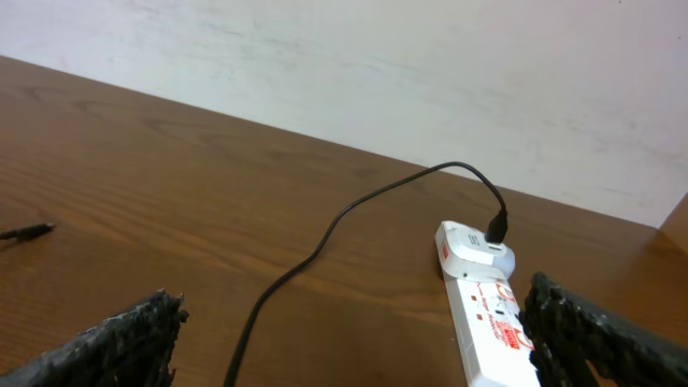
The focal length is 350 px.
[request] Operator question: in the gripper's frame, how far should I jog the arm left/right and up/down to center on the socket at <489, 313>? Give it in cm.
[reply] 12.9 cm right, 15.1 cm down
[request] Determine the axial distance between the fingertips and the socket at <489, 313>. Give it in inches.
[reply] 6.3 in
